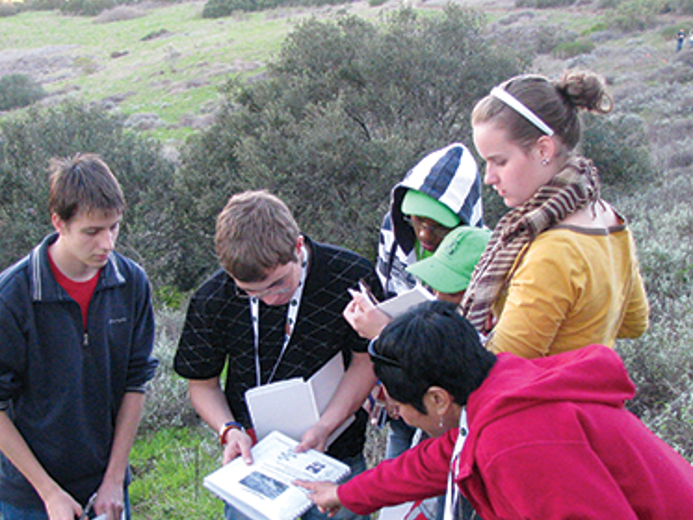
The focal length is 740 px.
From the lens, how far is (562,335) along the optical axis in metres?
2.19

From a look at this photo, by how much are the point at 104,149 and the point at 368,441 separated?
11.5 meters

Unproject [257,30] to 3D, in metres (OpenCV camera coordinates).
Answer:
(-5.16, -13.30, 44.20)

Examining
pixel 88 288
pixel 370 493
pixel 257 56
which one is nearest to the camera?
pixel 370 493

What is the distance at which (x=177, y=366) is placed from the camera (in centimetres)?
270

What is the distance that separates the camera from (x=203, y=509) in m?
5.15

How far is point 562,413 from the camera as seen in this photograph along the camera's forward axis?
1629 millimetres

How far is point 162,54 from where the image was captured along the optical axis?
42.8m

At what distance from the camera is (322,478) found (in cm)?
249

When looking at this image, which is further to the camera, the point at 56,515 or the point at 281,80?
the point at 281,80

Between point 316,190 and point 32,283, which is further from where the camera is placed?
point 316,190

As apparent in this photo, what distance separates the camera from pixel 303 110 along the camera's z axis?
13699 millimetres

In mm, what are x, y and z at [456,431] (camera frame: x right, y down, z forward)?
(307, 482, 2045)

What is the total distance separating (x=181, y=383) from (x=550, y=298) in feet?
21.4

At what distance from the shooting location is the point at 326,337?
272 cm

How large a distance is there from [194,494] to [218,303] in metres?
3.26

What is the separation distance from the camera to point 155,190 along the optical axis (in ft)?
49.0

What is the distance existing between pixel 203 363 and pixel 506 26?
3980 centimetres

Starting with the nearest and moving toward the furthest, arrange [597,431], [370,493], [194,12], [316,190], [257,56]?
1. [597,431]
2. [370,493]
3. [316,190]
4. [257,56]
5. [194,12]

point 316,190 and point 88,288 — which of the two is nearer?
point 88,288

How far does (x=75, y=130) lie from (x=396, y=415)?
1423cm

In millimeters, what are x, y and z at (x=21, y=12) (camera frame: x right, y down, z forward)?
(-26443, -20113, 62629)

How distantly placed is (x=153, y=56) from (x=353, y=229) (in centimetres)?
3537
